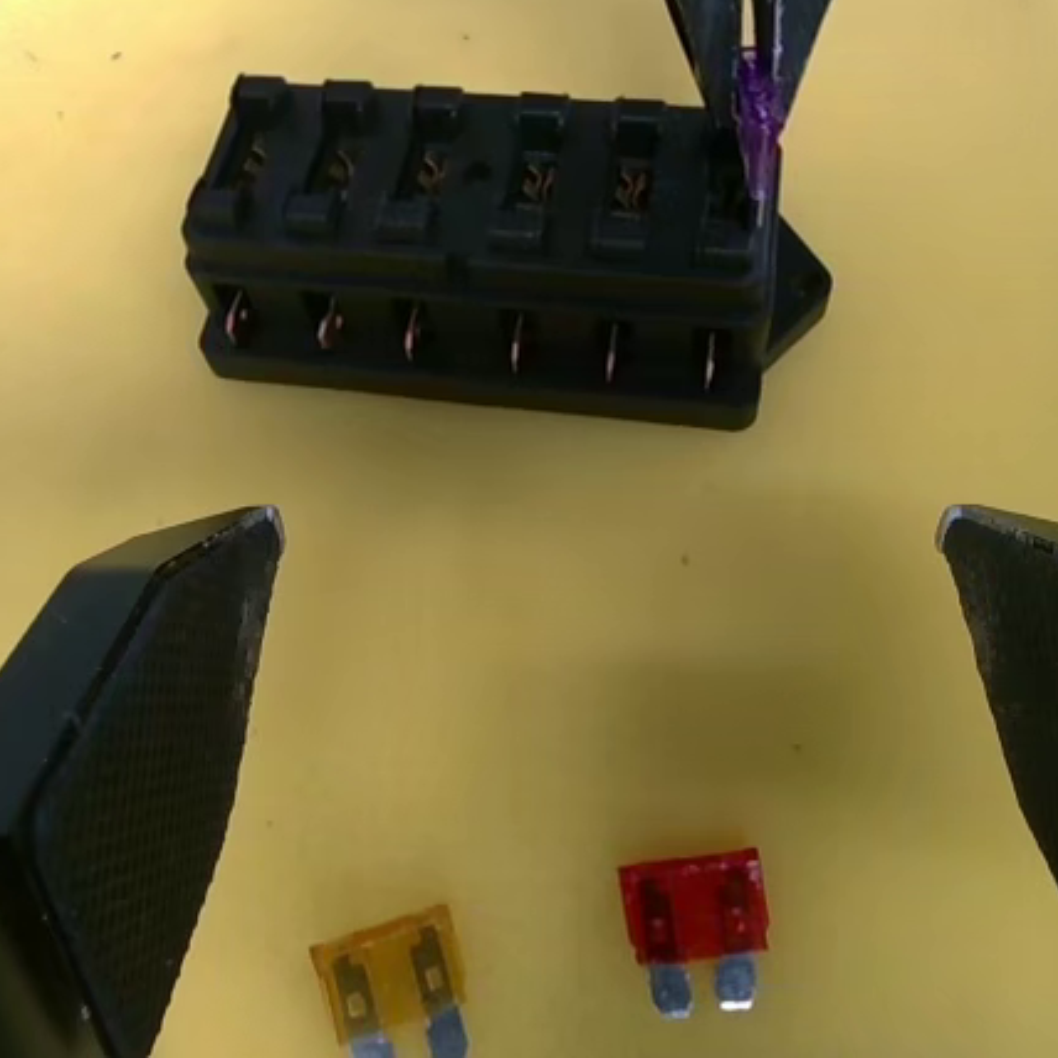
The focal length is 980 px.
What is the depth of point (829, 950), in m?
0.121
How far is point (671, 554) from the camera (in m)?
0.148
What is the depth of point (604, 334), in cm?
15.0
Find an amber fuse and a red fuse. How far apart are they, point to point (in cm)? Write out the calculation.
Amber fuse: at (386, 970), depth ≈ 12.3 cm
Red fuse: at (693, 901), depth ≈ 12.3 cm
Gap across the image ≈ 4.0 cm
Depth gap = 12.3 - 12.3 = 0.0 cm
Straight-line distance = √(gap across the image² + depth gap²) = √(4.0² + 0.0²) = 4.0 cm
